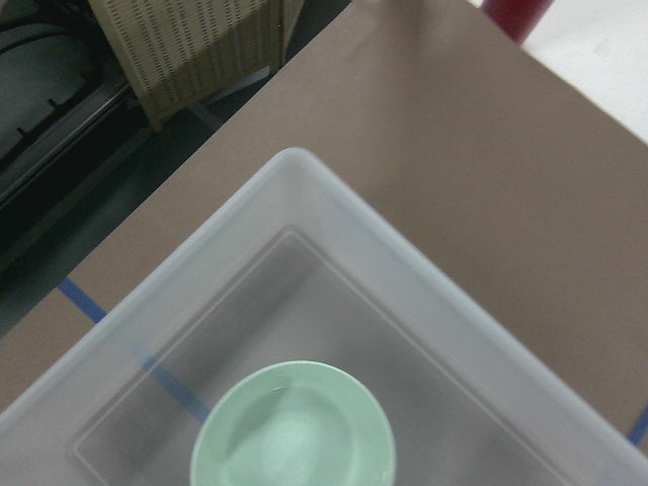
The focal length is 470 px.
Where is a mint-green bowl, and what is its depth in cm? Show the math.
Location: (298, 424)
Edge pixels: (205, 423), (388, 423)
Size in pixels = 388 - 205 = 183 px
True size ~ 12.1 cm
Depth = focal length * true size / size in pixels = 470 * 12.1 / 183 = 31.1 cm
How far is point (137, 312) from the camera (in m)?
0.251
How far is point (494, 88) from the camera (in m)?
0.404
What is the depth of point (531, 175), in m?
0.386
